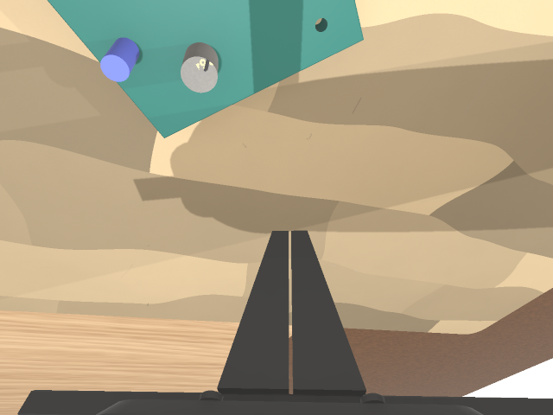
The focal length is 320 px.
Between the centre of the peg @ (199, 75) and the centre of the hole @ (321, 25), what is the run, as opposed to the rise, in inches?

1.7 in.

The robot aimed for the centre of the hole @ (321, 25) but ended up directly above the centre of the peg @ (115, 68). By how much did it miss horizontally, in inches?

2.6 in.

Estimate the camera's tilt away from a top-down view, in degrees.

45°.

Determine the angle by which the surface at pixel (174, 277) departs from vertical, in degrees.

90°.

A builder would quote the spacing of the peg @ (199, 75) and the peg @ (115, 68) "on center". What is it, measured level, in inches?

1.0 in.

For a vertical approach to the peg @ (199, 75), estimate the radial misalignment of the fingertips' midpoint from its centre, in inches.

2.6 in.

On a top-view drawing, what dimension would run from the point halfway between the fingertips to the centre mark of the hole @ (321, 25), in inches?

2.8 in.

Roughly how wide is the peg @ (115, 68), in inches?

0.3 in.

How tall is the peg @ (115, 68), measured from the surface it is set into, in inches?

0.6 in.

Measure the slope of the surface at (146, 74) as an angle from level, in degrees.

0°.

